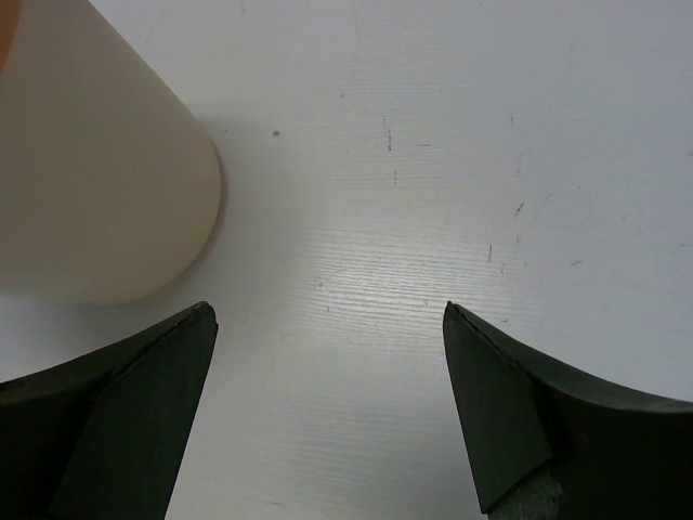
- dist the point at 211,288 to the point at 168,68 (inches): 10.1
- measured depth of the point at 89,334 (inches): 16.1
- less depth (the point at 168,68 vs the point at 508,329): point at 508,329
